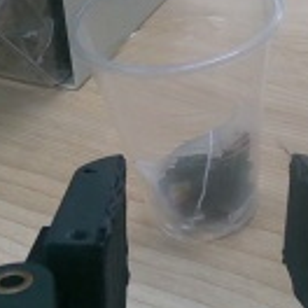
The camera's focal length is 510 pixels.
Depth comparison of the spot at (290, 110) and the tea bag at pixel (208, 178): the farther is the spot at (290, 110).
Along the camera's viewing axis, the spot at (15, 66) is 0.304 meters out.
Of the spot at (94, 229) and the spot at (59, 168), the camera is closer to the spot at (94, 229).
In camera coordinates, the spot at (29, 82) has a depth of 0.324 meters.
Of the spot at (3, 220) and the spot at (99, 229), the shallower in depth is the spot at (99, 229).
